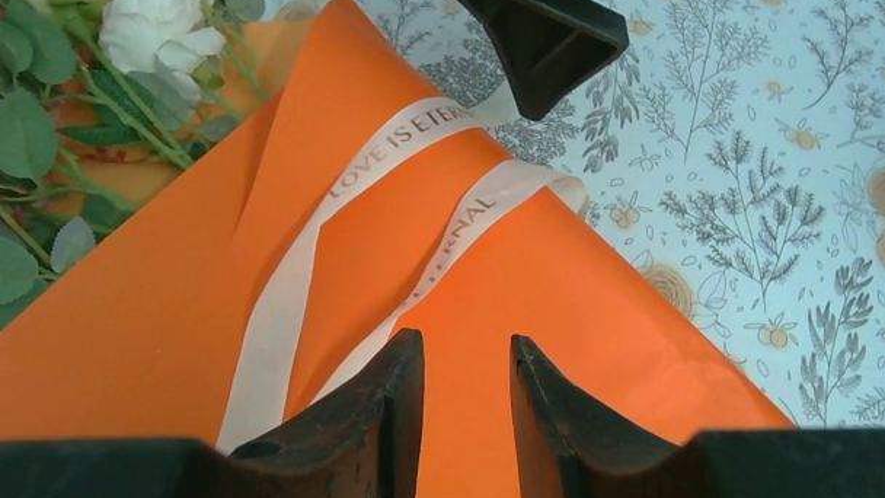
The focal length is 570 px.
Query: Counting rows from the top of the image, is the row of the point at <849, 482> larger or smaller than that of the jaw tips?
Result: Larger.
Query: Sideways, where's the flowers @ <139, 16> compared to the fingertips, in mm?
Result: left: 173
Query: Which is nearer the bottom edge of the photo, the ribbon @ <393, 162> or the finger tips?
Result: The finger tips.
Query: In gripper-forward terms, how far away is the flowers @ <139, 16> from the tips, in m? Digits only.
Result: 0.210
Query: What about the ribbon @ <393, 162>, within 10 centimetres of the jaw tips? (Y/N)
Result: N.
